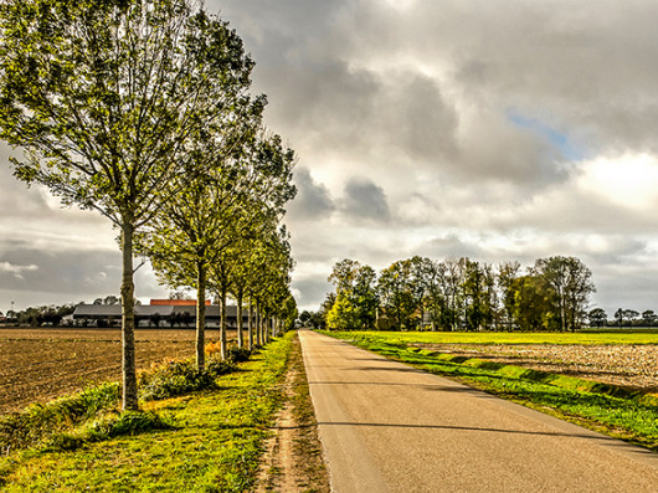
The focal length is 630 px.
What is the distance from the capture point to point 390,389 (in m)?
24.7

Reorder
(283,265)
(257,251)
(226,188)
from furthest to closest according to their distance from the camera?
(283,265) > (257,251) > (226,188)

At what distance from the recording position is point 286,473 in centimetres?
1177

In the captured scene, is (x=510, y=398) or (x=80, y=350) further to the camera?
(x=80, y=350)

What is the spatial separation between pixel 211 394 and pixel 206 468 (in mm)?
12332

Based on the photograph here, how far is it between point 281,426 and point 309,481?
601cm

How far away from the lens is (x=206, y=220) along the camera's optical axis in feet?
95.5

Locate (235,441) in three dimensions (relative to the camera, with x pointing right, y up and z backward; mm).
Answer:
(-2157, -4424, -14700)

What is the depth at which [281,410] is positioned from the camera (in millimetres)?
19959

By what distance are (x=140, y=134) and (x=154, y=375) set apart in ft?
43.7

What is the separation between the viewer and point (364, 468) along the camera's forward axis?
1182 centimetres

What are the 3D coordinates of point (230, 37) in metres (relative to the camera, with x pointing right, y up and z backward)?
(-3.20, 6.74, -19.77)

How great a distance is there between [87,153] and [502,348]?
2050 inches

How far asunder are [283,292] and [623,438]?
65104 mm

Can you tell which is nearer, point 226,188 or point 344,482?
point 344,482

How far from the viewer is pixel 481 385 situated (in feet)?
88.3

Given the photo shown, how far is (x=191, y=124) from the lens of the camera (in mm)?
19041

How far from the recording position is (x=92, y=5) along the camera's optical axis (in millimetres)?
16437

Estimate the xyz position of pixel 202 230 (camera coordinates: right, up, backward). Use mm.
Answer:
(-5892, 792, -29189)

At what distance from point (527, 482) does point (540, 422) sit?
21.9 feet

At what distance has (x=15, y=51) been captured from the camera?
49.4 ft

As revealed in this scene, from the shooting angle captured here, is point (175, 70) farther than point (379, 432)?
Yes

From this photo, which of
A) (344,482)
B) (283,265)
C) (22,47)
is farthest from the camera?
(283,265)
